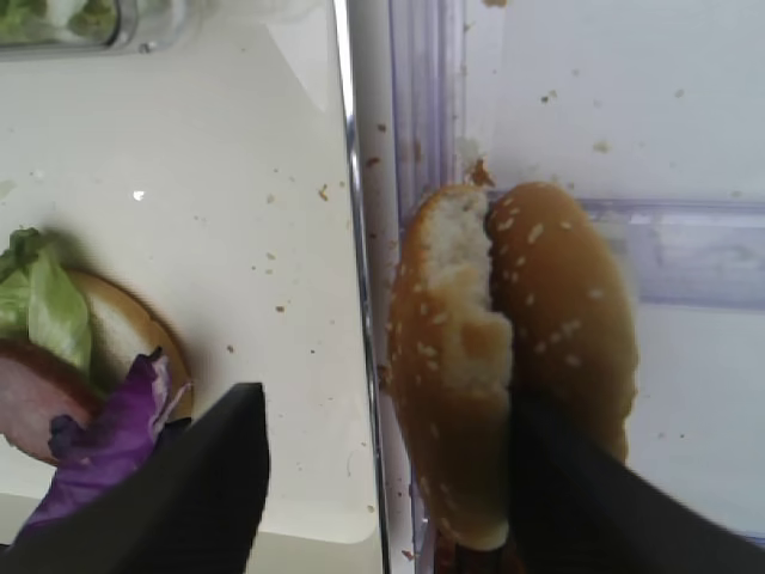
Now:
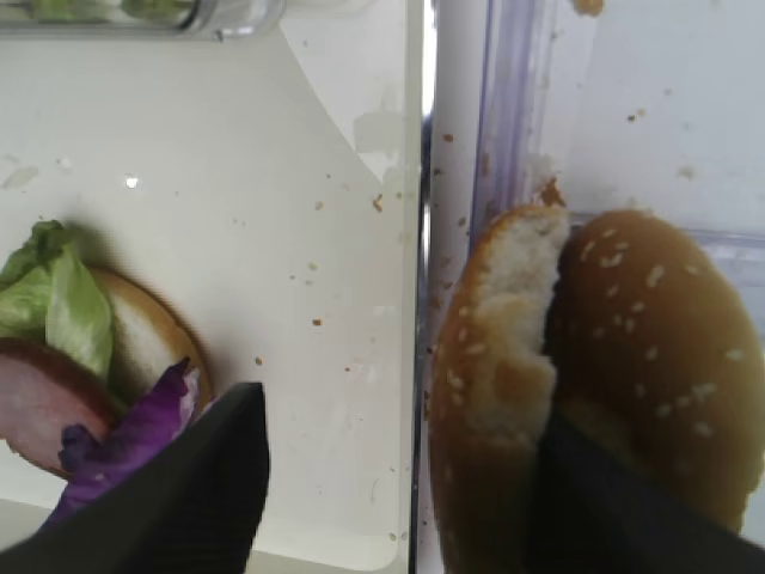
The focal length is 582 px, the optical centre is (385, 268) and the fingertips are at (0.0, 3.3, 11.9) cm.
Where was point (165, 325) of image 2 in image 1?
[140, 320]
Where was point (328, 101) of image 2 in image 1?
[266, 99]
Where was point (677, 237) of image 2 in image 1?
[560, 200]
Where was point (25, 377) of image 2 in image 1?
[13, 373]
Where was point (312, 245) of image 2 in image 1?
[268, 237]
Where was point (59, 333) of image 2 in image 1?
[40, 330]
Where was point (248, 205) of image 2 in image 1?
[206, 202]
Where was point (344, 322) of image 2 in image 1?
[305, 307]
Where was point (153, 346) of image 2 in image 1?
[130, 339]
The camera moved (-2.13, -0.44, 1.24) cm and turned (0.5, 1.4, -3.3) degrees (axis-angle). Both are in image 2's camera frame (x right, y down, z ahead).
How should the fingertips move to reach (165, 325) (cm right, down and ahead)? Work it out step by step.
In image 1: (140, 320)
Lens distortion: small
With the camera's turn undone = (140, 320) rotated by (-0.5, -1.4, 3.3) degrees = (120, 311)
Shift in x = 120 - 165 = -45 px
Pixels from centre = 120 - 385 = -265 px
Depth = (focal length * move right - pixels from centre * move ahead) / shift = (582 * (-2.13) - (-265) * 1.24) / (-45) = (-1239.66 - (-328.6)) / (-45) = -911.06 / (-45) = 20.2 cm
Right of the camera = (x - centre x) * depth / focal length = (165 - 385) * 20.2 / 582 = -7.6 cm
Down from the camera = (y - centre y) * depth / focal length = (325 - 268) * 20.2 / 582 = 2.0 cm
Offset = (right, down, depth) - fingertips = (-7.6, 2.0, 20.2) - (0.0, 3.3, 11.9) = (-7.6, -1.3, 8.3) cm
Would closing now pinch that exact spot? no
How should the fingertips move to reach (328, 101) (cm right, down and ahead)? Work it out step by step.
In image 1: (266, 99)
Lens distortion: small
With the camera's turn undone = (266, 99) rotated by (-0.5, -1.4, 3.3) degrees = (261, 97)
Shift in x = 261 - 328 = -67 px
Pixels from centre = 261 - 385 = -124 px
Depth = (focal length * move right - pixels from centre * move ahead) / shift = (582 * (-2.13) - (-124) * 1.24) / (-67) = (-1239.66 - (-153.76)) / (-67) = -1085.9 / (-67) = 16.2 cm
Right of the camera = (x - centre x) * depth / focal length = (328 - 385) * 16.2 / 582 = -1.6 cm
Down from the camera = (y - centre y) * depth / focal length = (101 - 268) * 16.2 / 582 = -4.6 cm
Offset = (right, down, depth) - fingertips = (-1.6, -4.6, 16.2) - (0.0, 3.3, 11.9) = (-1.6, -7.9, 4.3) cm
Would closing now pinch that exact spot? no
